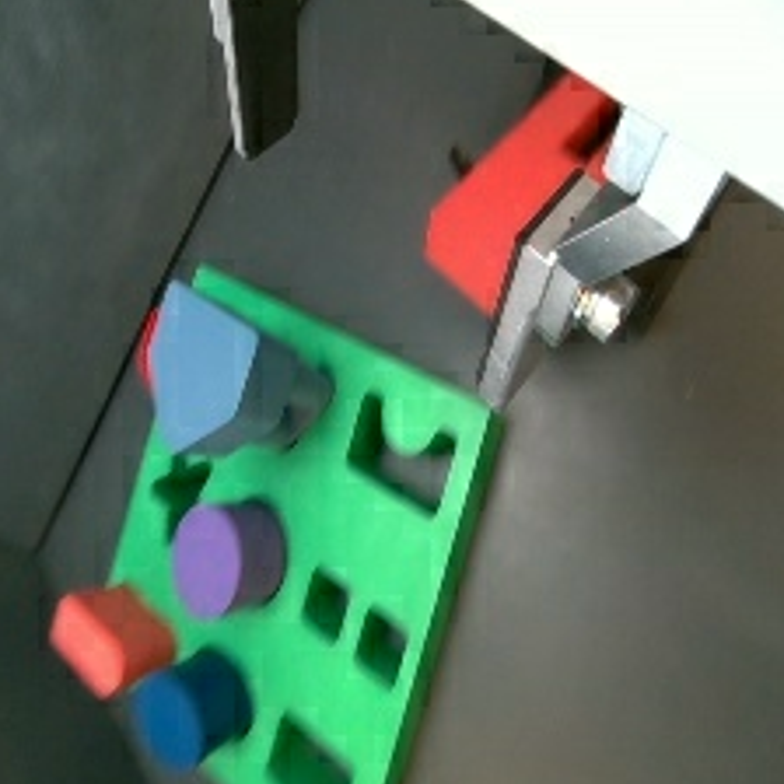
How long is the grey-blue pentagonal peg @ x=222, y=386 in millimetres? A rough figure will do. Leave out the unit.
99
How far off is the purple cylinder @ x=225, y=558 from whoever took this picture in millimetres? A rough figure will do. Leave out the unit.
311
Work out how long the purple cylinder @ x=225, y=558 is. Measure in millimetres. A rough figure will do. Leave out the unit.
67
